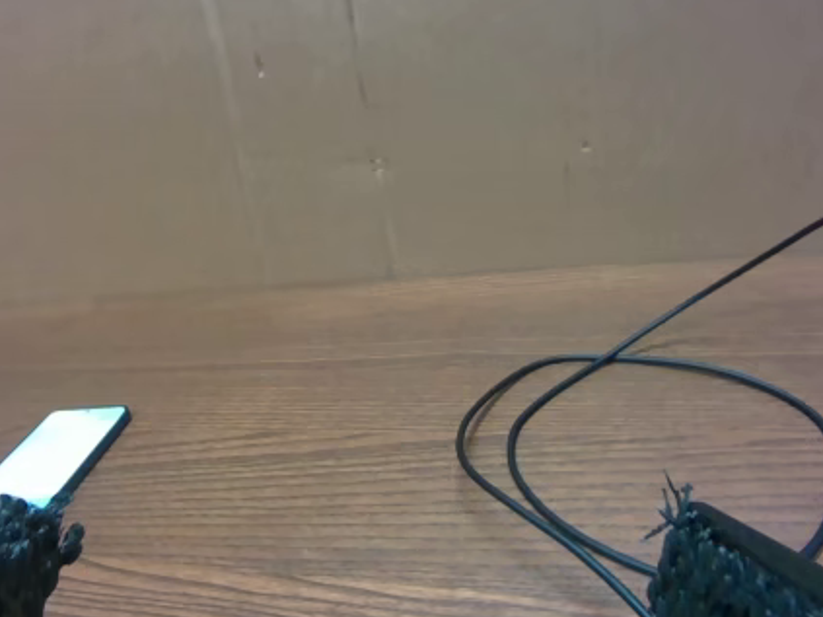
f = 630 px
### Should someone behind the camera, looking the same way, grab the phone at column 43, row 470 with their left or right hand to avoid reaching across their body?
Left.

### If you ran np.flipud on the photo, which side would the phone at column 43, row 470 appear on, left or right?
Left.

